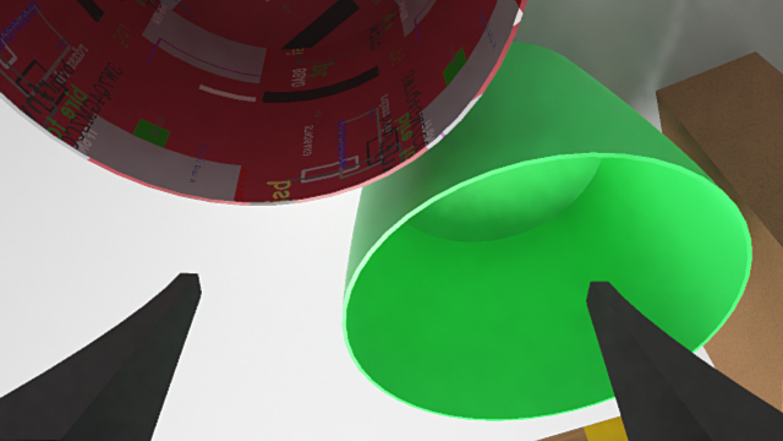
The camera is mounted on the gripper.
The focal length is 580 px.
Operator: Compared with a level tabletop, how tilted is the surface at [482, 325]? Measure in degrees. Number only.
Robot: 81
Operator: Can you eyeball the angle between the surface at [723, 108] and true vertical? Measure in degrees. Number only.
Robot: 0
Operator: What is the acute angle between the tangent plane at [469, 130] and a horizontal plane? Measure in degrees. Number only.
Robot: 83
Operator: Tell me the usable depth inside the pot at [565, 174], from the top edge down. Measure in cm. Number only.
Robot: 9.3
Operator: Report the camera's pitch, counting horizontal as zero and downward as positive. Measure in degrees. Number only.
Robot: 48
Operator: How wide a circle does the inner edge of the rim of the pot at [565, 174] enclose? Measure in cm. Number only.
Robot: 13.4
